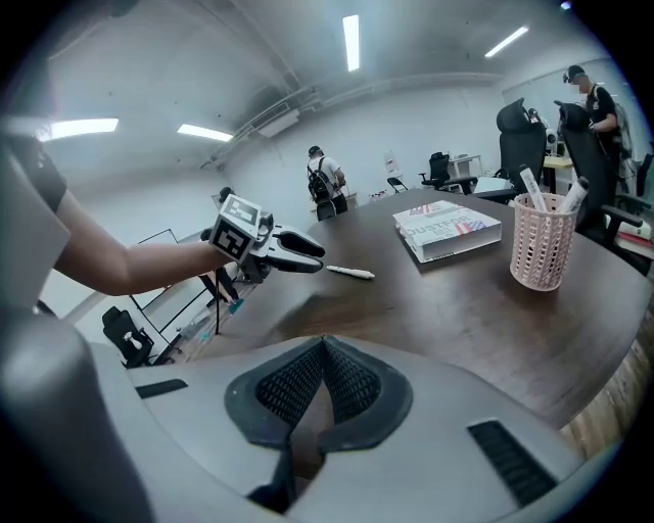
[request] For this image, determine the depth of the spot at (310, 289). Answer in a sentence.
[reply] In this image, the depth of the spot at (310, 289) is roughly 340mm.
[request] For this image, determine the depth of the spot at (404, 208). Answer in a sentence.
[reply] In this image, the depth of the spot at (404, 208) is roughly 610mm.
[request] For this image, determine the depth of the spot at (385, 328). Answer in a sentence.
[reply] In this image, the depth of the spot at (385, 328) is roughly 181mm.
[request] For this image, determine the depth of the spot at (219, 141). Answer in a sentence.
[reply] In this image, the depth of the spot at (219, 141) is roughly 2816mm.
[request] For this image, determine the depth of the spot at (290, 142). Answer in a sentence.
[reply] In this image, the depth of the spot at (290, 142) is roughly 3281mm.
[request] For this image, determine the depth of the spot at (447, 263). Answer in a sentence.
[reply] In this image, the depth of the spot at (447, 263) is roughly 228mm.
